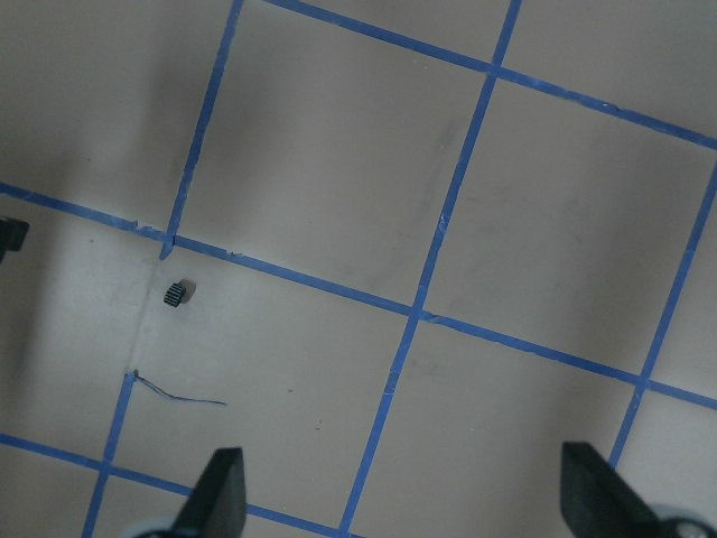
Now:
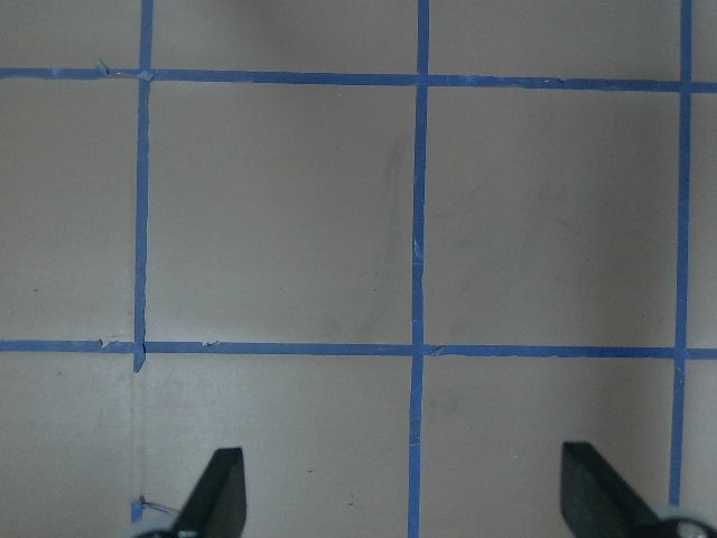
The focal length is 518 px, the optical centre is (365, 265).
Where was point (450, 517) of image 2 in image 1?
[400, 464]
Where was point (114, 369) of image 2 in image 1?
[142, 251]
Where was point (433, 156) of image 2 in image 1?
[481, 143]
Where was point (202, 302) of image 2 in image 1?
[236, 214]
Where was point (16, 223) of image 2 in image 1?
[86, 93]
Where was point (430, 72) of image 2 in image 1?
[503, 65]
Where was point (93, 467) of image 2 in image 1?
[99, 333]
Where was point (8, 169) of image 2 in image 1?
[92, 41]
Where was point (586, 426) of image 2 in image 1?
[541, 421]
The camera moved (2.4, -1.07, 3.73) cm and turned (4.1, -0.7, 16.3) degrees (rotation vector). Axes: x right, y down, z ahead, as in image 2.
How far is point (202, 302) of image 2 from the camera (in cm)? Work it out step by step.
In image 1: (236, 214)
Lens distortion: small
With the camera's turn undone = (236, 214) rotated by (-4.1, 0.7, -16.3) degrees = (239, 288)
Shift in x = 239 - 202 = 37 px
Pixels from centre = 239 - 365 = -126 px
Depth = (focal length * move right - pixels from centre * move ahead) / shift = (518 * 2.4 - (-126) * 3.73) / 37 = (1243.2 - (-469.98)) / 37 = 1713.18 / 37 = 46.3 cm
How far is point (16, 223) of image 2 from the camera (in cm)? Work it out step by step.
In image 1: (86, 93)
Lens distortion: small
With the camera's turn undone = (86, 93) rotated by (-4.1, 0.7, -16.3) degrees = (67, 215)
Shift in x = 67 - 16 = 51 px
Pixels from centre = 67 - 365 = -298 px
Depth = (focal length * move right - pixels from centre * move ahead) / shift = (518 * 2.4 - (-298) * 3.73) / 51 = (1243.2 - (-1111.54)) / 51 = 2354.74 / 51 = 46.2 cm
